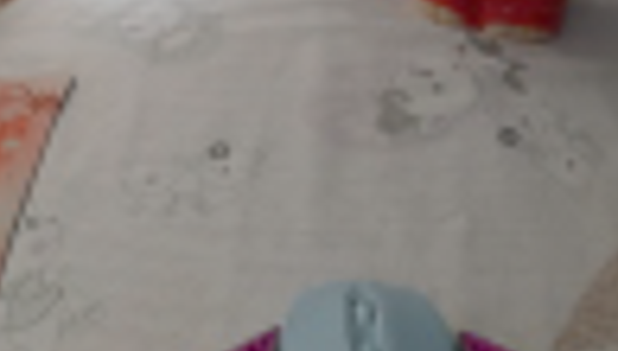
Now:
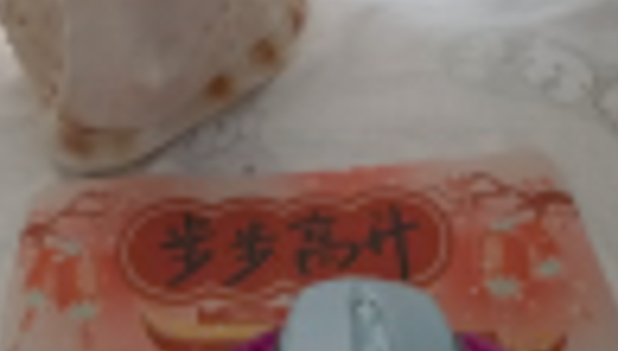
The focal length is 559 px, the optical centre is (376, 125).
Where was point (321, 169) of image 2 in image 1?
out of view
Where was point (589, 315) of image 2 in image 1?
[12, 179]
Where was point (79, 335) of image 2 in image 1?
out of view
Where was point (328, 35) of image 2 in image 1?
[19, 2]
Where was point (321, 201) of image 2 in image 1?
out of view
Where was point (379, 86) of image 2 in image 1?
[17, 33]
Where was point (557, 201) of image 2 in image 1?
[55, 105]
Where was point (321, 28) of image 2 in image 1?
out of view
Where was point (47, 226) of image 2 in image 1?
out of view
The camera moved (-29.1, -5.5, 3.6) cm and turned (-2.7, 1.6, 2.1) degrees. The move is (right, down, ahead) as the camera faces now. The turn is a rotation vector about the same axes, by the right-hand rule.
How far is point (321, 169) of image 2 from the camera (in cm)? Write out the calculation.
Same point in image 1: out of view, so can't triangulate
Depth by eye ≈ 26.6 cm
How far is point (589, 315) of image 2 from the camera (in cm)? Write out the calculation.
Same point in image 1: (12, 179)
Lens distortion: too large to triangulate
Depth by eye ≈ 21.2 cm
